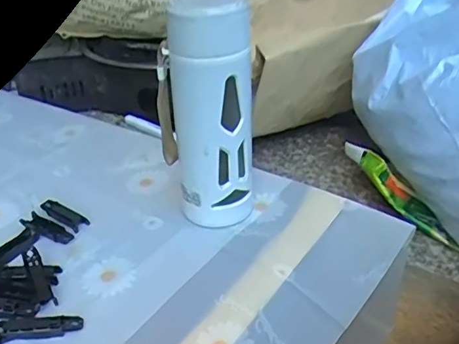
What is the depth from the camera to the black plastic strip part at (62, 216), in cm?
54.4
